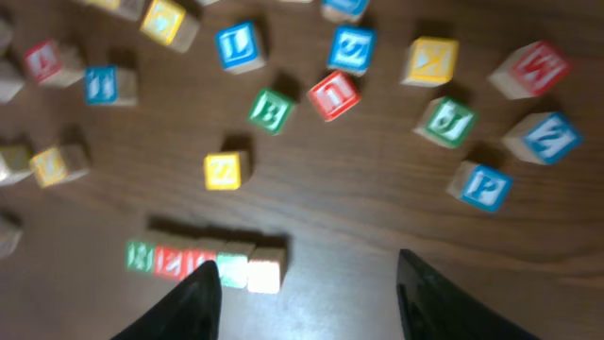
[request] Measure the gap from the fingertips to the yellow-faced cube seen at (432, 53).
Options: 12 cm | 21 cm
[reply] 21 cm
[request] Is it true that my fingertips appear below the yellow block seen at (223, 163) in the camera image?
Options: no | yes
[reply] yes
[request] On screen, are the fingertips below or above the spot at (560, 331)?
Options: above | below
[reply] above
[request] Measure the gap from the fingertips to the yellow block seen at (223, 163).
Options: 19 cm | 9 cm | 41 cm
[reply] 19 cm
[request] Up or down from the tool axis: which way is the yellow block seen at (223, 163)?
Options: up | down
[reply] down
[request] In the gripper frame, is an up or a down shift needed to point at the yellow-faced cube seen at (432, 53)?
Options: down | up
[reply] up
